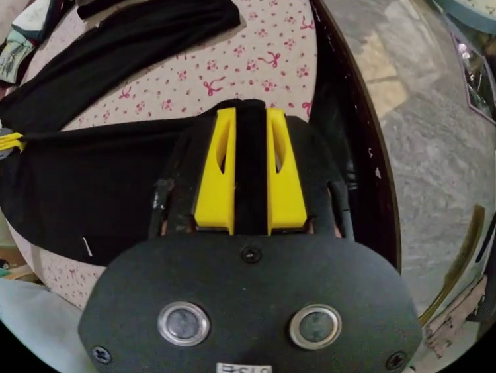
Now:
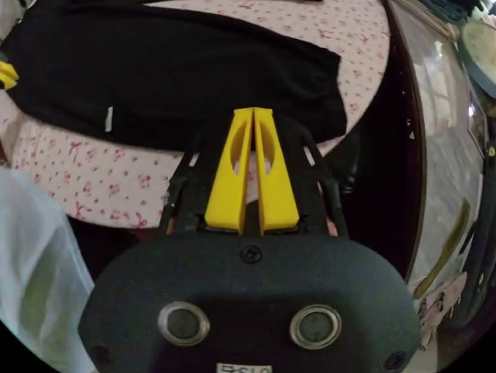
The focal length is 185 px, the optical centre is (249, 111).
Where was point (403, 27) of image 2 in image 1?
[329, 2]
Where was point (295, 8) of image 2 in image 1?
[178, 66]
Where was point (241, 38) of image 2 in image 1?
[132, 144]
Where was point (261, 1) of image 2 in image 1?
[143, 78]
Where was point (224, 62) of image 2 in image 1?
[127, 180]
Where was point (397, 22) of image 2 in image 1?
out of view
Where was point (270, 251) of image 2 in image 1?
on the gripper
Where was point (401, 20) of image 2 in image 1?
out of view
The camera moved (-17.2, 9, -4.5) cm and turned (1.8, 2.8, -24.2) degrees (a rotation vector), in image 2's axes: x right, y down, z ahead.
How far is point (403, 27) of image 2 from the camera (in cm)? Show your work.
Same point in image 1: (329, 2)
Lens distortion: too large to triangulate
Depth by eye ≈ 30.2 cm
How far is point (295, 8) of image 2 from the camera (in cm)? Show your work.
Same point in image 1: (178, 66)
Lens distortion: too large to triangulate
Depth by eye ≈ 31.1 cm
